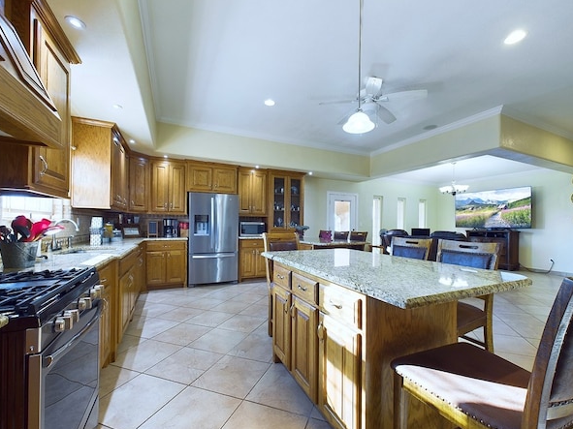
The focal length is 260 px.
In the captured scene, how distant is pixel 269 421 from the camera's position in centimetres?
150

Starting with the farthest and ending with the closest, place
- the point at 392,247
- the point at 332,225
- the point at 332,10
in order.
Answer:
1. the point at 332,225
2. the point at 392,247
3. the point at 332,10

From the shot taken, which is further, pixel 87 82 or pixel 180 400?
pixel 87 82

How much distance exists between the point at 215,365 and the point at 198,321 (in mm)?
1000

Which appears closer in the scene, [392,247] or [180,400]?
[180,400]

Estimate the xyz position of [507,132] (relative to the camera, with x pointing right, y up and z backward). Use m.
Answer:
(3.11, 1.16, -3.55)

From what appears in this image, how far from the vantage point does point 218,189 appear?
477 centimetres

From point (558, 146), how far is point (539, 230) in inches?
115

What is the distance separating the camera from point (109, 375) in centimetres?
197

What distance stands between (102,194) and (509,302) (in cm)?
552

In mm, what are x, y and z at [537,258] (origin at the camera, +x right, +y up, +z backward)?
(6238, -1084, -6220)

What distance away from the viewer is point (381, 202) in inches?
303

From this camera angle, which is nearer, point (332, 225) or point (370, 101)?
point (370, 101)

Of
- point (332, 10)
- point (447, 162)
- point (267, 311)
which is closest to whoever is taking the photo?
point (332, 10)

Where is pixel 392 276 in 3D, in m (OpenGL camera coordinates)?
(0.51, -0.30, -1.22)

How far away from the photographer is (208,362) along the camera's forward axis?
214 cm

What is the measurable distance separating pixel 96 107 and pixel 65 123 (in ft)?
3.35

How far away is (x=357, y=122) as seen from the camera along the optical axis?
2274 millimetres

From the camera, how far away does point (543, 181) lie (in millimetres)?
6188

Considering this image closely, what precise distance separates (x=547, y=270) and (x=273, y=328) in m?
7.50

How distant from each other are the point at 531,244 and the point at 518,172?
1.91m

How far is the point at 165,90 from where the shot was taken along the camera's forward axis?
10.7ft

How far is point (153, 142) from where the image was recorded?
3802mm
